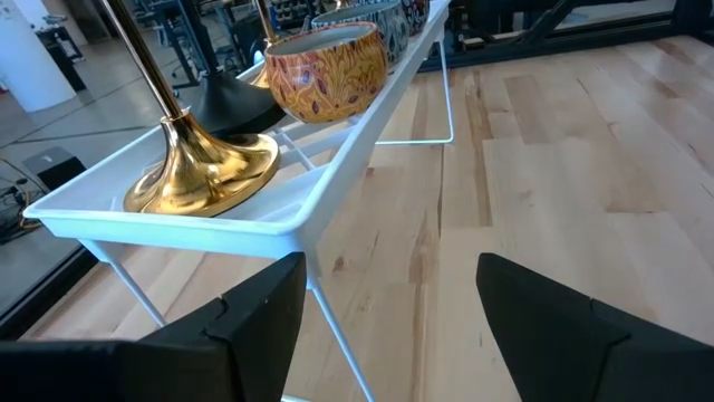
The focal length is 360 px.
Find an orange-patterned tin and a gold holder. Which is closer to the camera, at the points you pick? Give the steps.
Orange-patterned tin: at (329, 73), depth ≈ 17.2 cm
Gold holder: at (206, 172), depth ≈ 13.9 cm
Comparison: 13.9 < 17.2
Closer: gold holder
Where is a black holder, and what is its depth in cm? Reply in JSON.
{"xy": [229, 106], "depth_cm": 18.6}
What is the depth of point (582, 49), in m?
0.590
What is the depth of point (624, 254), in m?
0.256
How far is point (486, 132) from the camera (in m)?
0.437
